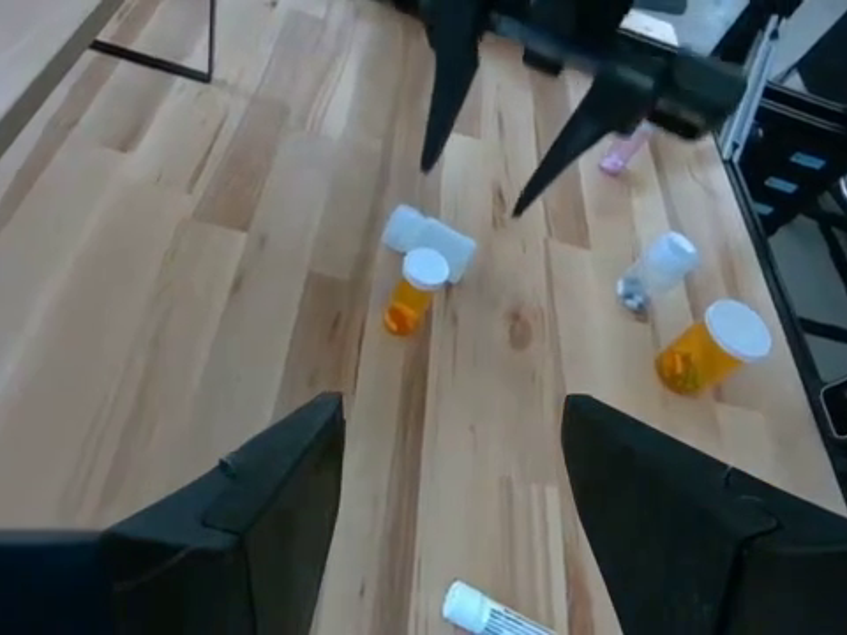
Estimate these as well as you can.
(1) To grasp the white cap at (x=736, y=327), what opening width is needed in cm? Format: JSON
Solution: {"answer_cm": 4.6}
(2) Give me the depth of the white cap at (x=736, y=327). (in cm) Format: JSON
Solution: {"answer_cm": 37.4}
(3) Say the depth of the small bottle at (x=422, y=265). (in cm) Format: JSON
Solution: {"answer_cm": 33.0}
